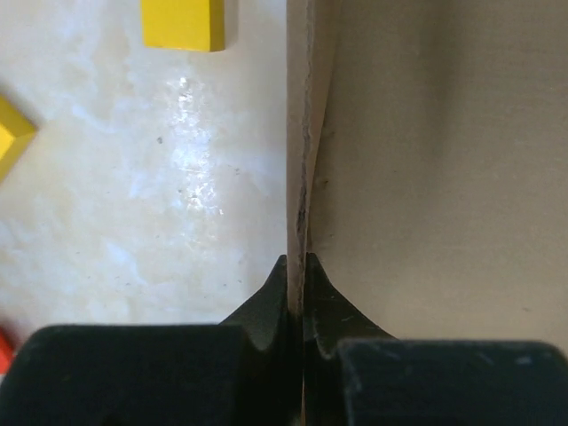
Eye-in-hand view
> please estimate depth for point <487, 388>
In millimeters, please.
30 millimeters.
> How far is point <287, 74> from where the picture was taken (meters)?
0.130 meters.
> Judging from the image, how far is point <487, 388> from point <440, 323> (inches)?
6.1 inches.
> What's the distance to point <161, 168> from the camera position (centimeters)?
16.4 centimeters.
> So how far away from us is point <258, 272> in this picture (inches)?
7.0 inches.
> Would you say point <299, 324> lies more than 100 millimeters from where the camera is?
No.
